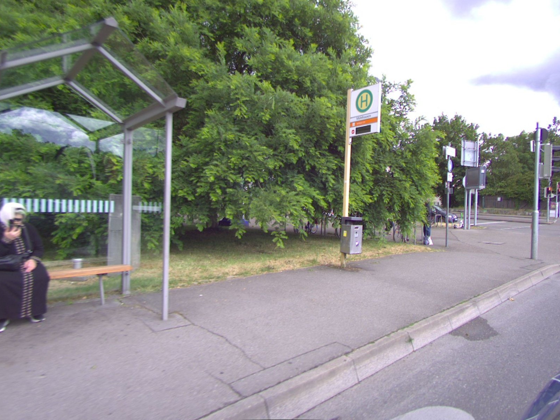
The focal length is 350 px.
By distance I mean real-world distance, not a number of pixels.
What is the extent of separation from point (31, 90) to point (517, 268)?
914cm

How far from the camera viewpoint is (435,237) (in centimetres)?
1527

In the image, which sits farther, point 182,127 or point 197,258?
point 182,127

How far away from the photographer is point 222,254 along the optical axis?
8.16m

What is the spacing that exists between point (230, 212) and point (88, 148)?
315cm

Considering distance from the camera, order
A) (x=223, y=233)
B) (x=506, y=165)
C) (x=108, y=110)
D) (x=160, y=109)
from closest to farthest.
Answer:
1. (x=160, y=109)
2. (x=108, y=110)
3. (x=223, y=233)
4. (x=506, y=165)

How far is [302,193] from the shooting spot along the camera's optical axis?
823 cm

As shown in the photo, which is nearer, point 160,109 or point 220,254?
point 160,109

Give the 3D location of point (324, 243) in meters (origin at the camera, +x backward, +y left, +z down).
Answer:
(-10.53, -1.35, 0.97)

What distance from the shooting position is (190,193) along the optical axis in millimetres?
7676

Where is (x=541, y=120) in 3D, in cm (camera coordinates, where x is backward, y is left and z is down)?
(-992, -755, -249)

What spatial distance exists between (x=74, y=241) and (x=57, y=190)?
1223 mm

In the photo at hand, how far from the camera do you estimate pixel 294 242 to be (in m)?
10.5

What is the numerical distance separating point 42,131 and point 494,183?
52192 mm

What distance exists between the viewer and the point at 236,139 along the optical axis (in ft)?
24.6

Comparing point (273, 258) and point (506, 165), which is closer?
point (273, 258)

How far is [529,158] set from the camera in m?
51.8

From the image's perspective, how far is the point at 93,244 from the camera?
939 cm

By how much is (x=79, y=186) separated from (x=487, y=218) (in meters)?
37.1

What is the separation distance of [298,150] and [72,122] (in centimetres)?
500

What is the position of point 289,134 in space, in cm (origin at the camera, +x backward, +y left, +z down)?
(-750, -20, -158)

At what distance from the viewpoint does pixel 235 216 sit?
7.42 meters

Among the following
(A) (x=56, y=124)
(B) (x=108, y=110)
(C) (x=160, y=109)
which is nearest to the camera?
(C) (x=160, y=109)
